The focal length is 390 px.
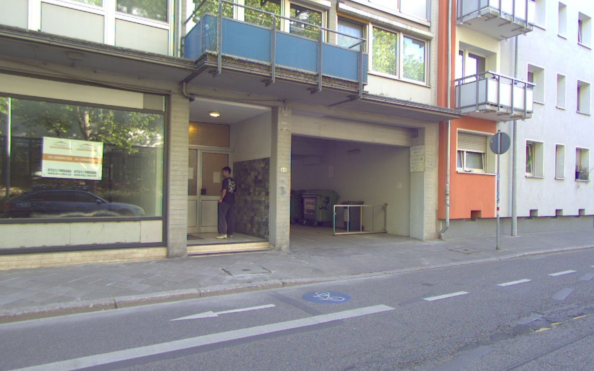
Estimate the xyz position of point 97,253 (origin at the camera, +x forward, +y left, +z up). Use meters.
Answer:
(7.34, 3.83, -1.27)

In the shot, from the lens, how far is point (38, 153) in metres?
6.77

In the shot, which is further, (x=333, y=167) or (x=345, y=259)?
(x=333, y=167)

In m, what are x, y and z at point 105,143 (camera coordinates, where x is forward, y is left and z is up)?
(14.13, 7.05, 1.48)

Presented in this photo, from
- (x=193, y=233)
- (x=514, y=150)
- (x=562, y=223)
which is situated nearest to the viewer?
(x=193, y=233)

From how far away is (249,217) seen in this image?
34.0ft

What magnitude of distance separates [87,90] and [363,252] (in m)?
6.85

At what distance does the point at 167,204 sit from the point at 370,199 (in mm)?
8292

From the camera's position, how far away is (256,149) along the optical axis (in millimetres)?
10155

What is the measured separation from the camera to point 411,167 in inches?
499

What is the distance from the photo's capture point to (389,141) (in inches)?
486

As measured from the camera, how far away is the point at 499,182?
14.3 metres

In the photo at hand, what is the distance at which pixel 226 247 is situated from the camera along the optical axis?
8.97 meters

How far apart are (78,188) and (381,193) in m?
15.0

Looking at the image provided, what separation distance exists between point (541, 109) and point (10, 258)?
1772 cm

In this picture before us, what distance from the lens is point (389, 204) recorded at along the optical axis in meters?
13.7

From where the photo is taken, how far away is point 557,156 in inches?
661

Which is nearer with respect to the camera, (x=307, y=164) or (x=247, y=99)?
(x=247, y=99)

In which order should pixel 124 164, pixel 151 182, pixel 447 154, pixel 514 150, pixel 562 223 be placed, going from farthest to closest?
pixel 562 223 > pixel 514 150 > pixel 447 154 > pixel 124 164 > pixel 151 182

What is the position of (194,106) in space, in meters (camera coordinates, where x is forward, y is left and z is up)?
(9.57, 2.54, 1.86)

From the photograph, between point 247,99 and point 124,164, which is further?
point 124,164

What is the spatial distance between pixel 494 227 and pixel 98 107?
43.6ft

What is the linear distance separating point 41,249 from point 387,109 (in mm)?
8802
